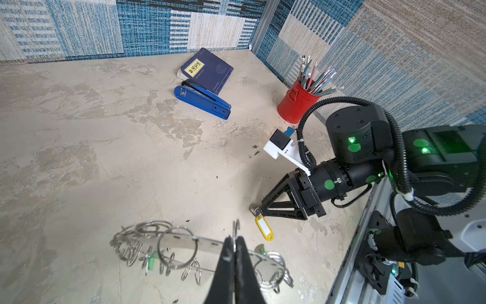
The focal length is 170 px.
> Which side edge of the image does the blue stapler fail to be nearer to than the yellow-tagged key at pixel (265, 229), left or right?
right
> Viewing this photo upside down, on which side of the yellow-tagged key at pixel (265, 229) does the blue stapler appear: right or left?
right
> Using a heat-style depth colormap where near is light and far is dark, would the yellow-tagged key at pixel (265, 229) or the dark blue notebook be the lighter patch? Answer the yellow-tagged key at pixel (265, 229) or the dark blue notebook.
the yellow-tagged key
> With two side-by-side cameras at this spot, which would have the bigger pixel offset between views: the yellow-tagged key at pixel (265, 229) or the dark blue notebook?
the yellow-tagged key
